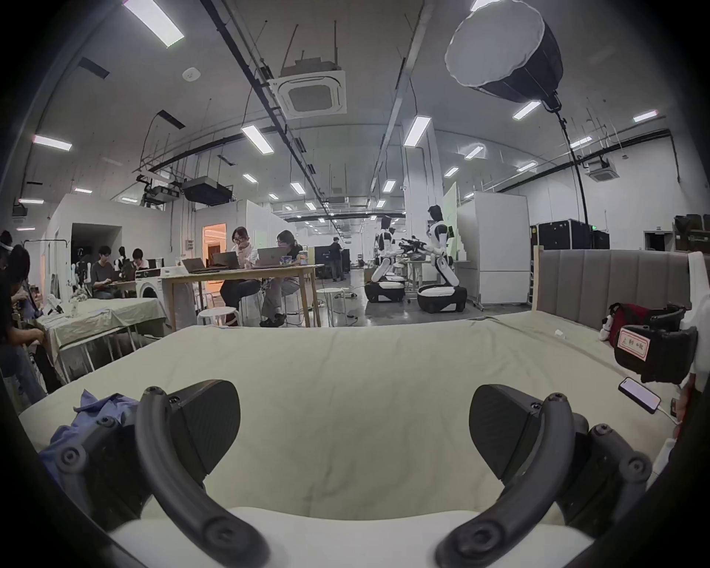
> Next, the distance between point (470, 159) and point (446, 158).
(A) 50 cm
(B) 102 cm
(B)
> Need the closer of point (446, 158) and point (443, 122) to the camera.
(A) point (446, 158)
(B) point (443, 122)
(B)
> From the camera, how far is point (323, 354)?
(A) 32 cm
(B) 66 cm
(B)
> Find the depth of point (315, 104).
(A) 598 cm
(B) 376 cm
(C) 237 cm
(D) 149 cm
(C)
